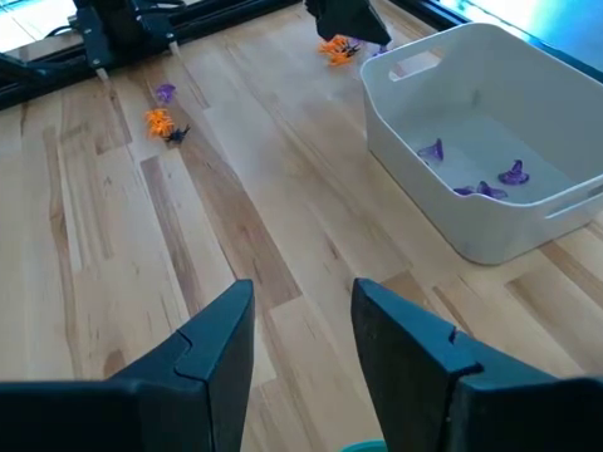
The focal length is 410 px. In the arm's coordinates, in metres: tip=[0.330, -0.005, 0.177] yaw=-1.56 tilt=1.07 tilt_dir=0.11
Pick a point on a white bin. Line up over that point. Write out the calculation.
White bin: pixel (514, 138)
Going straight down, the gripper lands at: (341, 448)
Gap right in the image: about 0.189 m
Gap up in the image: about 0.250 m
Image right, in the arm's axes = (cos(yaw), sin(yaw)) = (cos(-1.56), sin(-1.56)) = (0.011, -1.000)
Image up, in the arm's axes = (-sin(yaw), cos(yaw)) = (1.000, 0.011)
Move = gap right * image right + gap up * image up = 0.189 * (0.011, -1.000) + 0.250 * (1.000, 0.011) = (0.252, -0.186) m
New position = tip + move = (0.330, -0.005) + (0.252, -0.186) = (0.582, -0.191) m
Length of the move = sqrt(0.252^2 + (-0.186)^2) = 0.313 m
Lined up already (within 0.02 m)? 0.313 >= 0.02, so no
